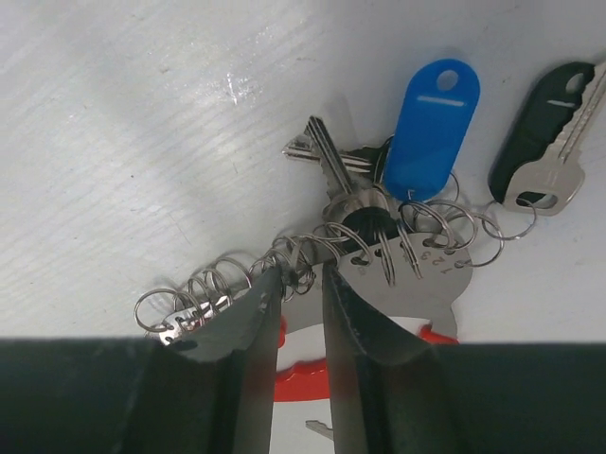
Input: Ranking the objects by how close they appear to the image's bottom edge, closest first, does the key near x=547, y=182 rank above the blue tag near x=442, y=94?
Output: Yes
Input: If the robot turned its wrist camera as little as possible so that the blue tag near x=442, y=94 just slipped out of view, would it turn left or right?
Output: Left
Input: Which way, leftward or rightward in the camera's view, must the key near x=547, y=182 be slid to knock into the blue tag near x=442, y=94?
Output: Leftward
